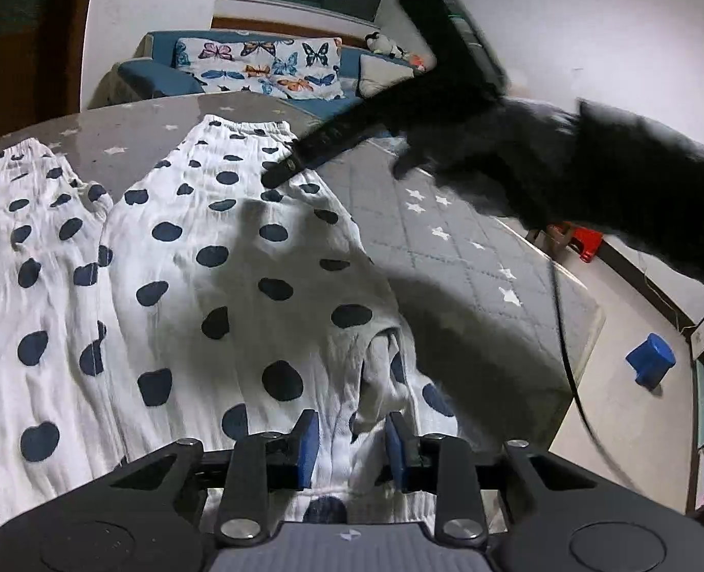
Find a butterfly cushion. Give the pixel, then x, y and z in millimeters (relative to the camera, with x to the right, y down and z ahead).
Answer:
[268, 68], at (-490, -1313, 1974)

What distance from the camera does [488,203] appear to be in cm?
25.1

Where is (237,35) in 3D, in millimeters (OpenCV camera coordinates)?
(-661, -1494, 1816)

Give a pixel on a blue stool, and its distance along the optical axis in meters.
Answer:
(649, 359), 1.439 meters

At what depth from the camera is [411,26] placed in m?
3.039

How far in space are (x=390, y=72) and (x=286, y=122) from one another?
2642mm

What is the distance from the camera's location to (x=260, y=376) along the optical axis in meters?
0.175

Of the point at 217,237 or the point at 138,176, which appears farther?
the point at 138,176

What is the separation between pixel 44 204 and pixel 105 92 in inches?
79.25

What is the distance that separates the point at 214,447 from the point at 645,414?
1.944 metres

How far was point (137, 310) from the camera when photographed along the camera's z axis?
0.183 m

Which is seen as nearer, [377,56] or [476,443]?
[476,443]

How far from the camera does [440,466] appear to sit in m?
0.081

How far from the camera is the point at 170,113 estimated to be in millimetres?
469

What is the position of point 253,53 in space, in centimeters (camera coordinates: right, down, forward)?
(-56.8, -137.6, 187.8)

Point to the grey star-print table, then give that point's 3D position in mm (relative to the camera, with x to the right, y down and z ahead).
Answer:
(452, 234), at (99, -52, 367)

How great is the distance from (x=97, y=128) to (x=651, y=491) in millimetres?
1923

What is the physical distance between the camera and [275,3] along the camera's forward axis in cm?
227.0

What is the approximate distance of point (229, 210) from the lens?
284mm

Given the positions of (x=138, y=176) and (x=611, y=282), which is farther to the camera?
(x=611, y=282)
